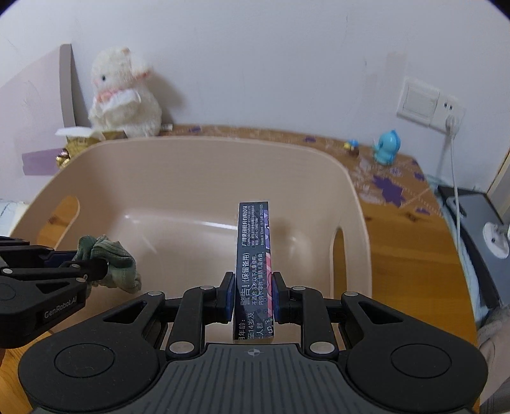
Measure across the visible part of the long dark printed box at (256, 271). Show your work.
Actual size: about 2.0 cm
Edges: (236, 271), (271, 271)
Apparent size = 271 - 236 = 35 px
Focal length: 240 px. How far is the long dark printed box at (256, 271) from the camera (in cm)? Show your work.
Distance = focal length * actual size / apparent size = 240 * 2.0 / 35 = 13.7 cm
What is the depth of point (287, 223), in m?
0.27
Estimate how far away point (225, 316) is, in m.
0.09
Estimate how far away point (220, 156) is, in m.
0.23
